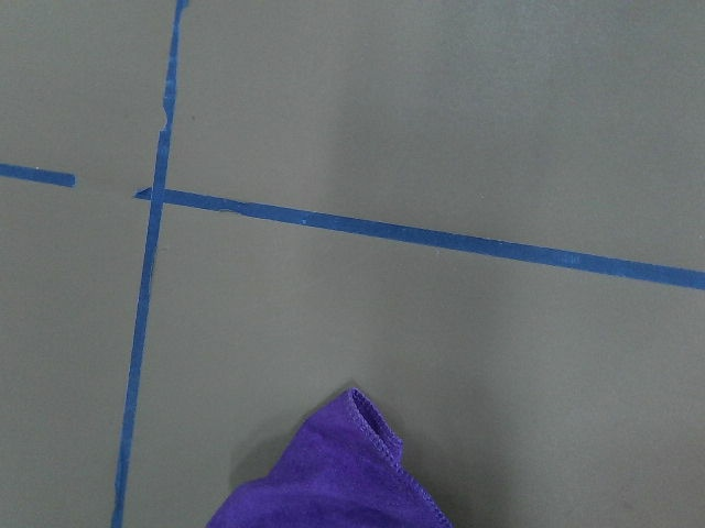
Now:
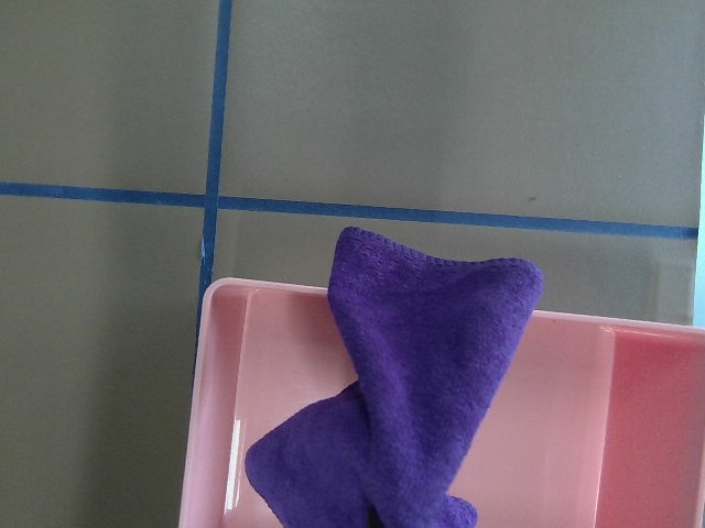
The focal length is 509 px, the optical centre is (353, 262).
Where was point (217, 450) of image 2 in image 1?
out of view
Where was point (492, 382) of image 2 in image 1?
out of view
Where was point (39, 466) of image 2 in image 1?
out of view
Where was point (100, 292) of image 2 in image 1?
[616, 400]
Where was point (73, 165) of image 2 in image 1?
[599, 226]
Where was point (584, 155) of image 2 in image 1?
out of view
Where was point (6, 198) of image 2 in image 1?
[501, 261]
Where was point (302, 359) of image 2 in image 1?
out of view
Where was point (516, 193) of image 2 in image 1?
out of view
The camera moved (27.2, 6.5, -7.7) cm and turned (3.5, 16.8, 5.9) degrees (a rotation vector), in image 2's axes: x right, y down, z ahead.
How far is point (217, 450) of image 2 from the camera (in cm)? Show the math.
Match in image 1: out of view, so can't triangulate
Depth ≈ 36.0 cm
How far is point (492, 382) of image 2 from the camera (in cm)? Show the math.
Match in image 1: out of view, so can't triangulate
Depth ≈ 22.1 cm
